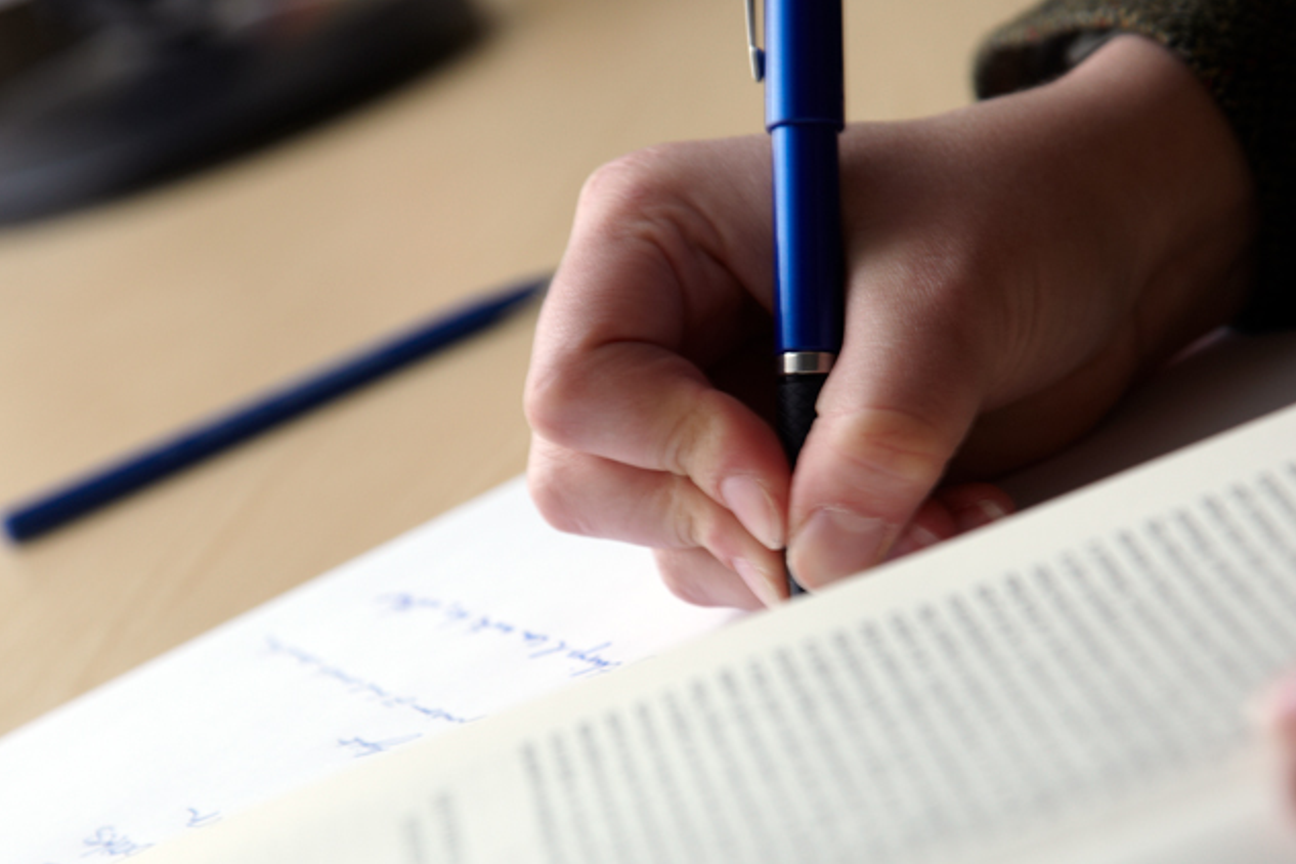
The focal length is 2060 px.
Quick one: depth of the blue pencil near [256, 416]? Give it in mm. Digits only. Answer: 403
